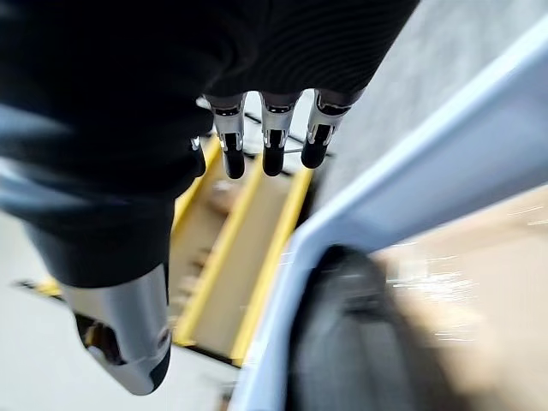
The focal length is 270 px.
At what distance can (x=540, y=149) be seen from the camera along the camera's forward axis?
0.187m

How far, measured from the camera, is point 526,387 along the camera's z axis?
0.150m

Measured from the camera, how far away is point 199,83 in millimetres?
64

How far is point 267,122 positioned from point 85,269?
11.3 centimetres

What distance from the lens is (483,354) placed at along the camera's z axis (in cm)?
17.5

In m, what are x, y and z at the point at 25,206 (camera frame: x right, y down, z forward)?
(-0.054, -0.003, 0.062)

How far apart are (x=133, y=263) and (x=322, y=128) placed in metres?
0.121

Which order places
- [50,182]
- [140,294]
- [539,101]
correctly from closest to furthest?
[50,182] → [140,294] → [539,101]

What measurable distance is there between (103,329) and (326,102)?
0.431ft

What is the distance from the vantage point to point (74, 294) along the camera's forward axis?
82 millimetres

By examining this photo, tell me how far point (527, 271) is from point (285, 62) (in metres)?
0.206

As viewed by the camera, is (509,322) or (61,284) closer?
(61,284)

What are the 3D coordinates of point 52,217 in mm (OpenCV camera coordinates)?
(-49, 0, 64)

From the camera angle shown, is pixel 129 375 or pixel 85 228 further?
pixel 129 375

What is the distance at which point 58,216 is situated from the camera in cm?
6.4

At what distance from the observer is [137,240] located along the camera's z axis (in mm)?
77

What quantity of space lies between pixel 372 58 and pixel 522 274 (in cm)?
18.4

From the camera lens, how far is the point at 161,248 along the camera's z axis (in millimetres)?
85

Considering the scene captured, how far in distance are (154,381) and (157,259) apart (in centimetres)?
6.9

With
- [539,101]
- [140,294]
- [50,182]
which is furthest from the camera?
[539,101]

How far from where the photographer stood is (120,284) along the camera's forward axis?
0.271 feet

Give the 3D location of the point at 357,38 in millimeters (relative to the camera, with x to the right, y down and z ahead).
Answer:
(27, -50, 76)

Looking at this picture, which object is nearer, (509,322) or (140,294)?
(140,294)
